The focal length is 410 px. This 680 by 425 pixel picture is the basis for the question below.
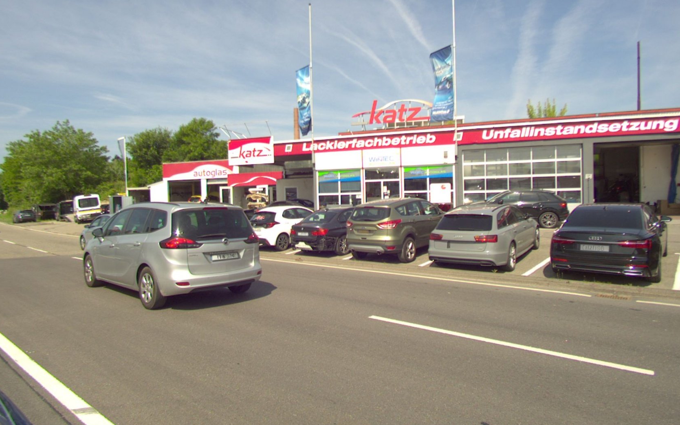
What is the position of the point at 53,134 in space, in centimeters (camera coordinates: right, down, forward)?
(-3616, -952, 4962)

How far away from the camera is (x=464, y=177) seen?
20.7m

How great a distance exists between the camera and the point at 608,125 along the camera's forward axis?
18.7 m

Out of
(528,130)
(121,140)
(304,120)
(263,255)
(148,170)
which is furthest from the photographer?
(148,170)

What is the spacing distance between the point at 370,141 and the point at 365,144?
1.03ft

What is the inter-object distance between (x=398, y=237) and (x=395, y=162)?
11.3 m

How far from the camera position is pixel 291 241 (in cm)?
604

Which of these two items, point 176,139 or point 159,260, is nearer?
point 159,260

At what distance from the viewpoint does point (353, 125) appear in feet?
91.9

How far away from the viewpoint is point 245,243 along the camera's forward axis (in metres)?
5.35

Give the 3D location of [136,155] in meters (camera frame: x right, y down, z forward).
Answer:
(-24.71, -6.78, 48.32)

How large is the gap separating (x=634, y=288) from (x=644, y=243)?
0.81 metres

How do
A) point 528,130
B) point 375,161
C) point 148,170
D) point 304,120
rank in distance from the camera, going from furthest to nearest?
point 148,170 → point 304,120 → point 375,161 → point 528,130

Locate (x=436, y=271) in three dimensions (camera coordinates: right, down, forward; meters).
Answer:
(2.19, 1.32, 9.42)

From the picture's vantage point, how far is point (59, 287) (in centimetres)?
802

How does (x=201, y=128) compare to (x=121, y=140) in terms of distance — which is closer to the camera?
(x=121, y=140)

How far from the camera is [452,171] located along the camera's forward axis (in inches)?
819

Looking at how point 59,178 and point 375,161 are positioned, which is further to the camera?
point 59,178

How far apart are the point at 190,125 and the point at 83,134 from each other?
17.2m

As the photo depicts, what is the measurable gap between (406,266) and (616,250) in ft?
13.9

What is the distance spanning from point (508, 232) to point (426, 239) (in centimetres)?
180

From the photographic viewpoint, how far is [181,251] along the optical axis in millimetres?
5395

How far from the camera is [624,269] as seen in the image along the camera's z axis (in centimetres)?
766
